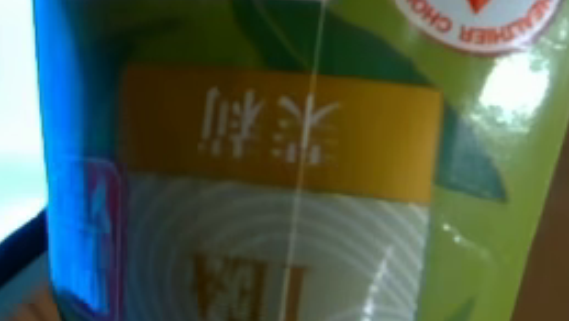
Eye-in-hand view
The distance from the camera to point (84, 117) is 6.5 centimeters.
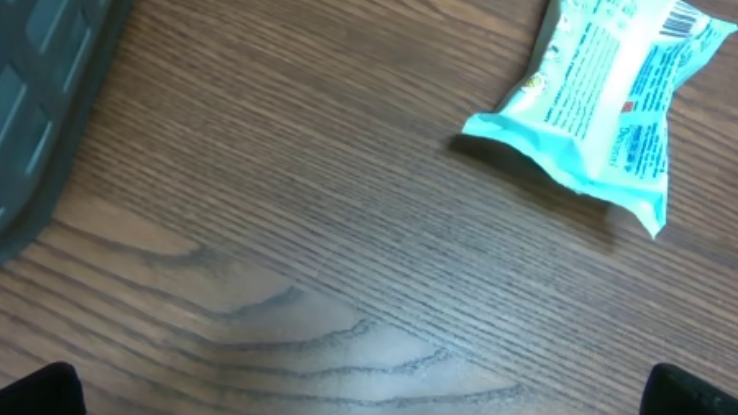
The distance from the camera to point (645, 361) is 21.2 centimeters.
